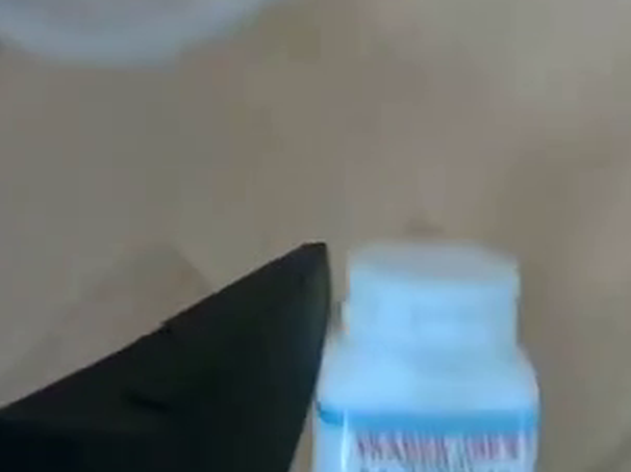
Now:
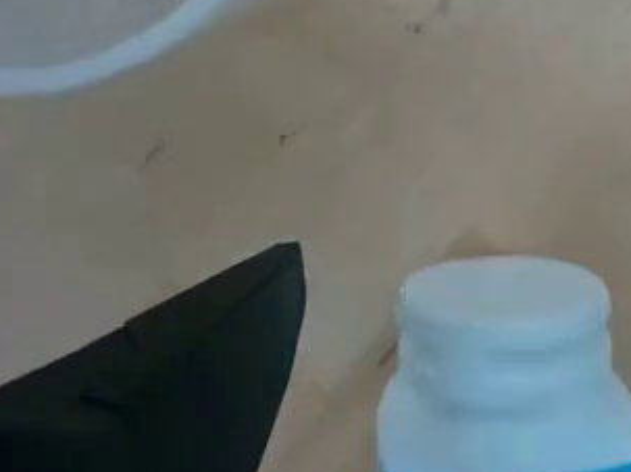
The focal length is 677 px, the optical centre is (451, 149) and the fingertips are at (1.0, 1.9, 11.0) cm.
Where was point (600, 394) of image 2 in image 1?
[501, 358]
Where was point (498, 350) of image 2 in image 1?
[423, 313]
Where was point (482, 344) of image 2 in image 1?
[411, 306]
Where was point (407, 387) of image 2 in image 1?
[349, 340]
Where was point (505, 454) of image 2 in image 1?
[420, 398]
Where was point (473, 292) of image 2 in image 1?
[412, 269]
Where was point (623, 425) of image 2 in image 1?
[517, 386]
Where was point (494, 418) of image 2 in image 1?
[414, 368]
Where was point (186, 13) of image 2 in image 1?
[202, 13]
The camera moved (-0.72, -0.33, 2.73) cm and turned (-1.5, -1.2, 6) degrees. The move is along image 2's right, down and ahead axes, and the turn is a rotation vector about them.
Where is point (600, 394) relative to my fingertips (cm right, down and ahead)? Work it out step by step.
Match in image 1: (501, 358)
Lens distortion: small
Without the rotation = (501, 358) rotated by (1.5, 1.2, -6) degrees = (535, 332)
Shift in x = 535 − 600 = -65 px
Pixels from centre = 535 − 451 = 84 px
Depth = (focal length × move right − pixels from centre × move ahead) ÷ shift = (677 × (-0.72) − 84 × 2.73) ÷ (-65) = (-487.44 − 229.32) ÷ (-65) = -716.76 ÷ (-65) = 11.0 cm
Right of the camera = (x − centre x) × depth ÷ focal length = (600 − 451) × 11.0 ÷ 677 = 2.4 cm
Down from the camera = (y − centre y) × depth ÷ focal length = (394 − 149) × 11.0 ÷ 677 = 4.0 cm
From the fingertips = (right, down, depth) − fingertips = (2.4, 4.0, 11.0) − (1.0, 1.9, 11.0) = (1.4, 2.1, 0.0) cm
Between the fingers? no
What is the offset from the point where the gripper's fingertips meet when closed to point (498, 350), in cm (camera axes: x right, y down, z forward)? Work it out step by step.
Match in image 1: (423, 313)
Lens distortion: small
Without the rotation = (423, 313) rotated by (1.5, 1.2, -6) degrees = (454, 296)
Shift in y = 296 − 350 = -54 px
Pixels from centre = 296 − 149 = 147 px
Depth = (focal length × move down − pixels from centre × move ahead) ÷ shift = (677 × (-0.33) − 147 × 2.73) ÷ (-54) = (-223.41 − 401.31) ÷ (-54) = -624.72 ÷ (-54) = 11.6 cm
Right of the camera = (x − centre x) × depth ÷ focal length = (498 − 451) × 11.6 ÷ 677 = 0.8 cm
Down from the camera = (y − centre y) × depth ÷ focal length = (350 − 149) × 11.6 ÷ 677 = 3.4 cm
From the fingertips = (right, down, depth) − fingertips = (0.8, 3.4, 11.6) − (1.0, 1.9, 11.0) = (-0.2, 1.5, 0.6) cm
Between the fingers? maybe
